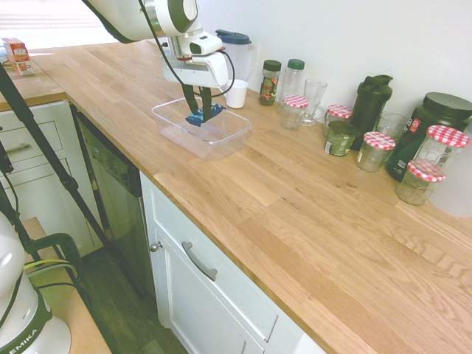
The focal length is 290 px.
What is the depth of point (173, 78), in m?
0.748
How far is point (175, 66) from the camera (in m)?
0.722
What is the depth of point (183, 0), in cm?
52.8
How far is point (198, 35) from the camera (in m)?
0.643
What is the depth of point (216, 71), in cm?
64.4
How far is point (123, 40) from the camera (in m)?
0.590
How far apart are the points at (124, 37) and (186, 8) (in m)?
0.142
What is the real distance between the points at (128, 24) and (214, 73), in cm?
19.5
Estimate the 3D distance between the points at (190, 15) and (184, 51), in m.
0.097
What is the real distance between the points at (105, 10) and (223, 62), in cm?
25.0
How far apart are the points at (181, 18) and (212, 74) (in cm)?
14.4
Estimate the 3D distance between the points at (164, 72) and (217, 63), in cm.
18.9
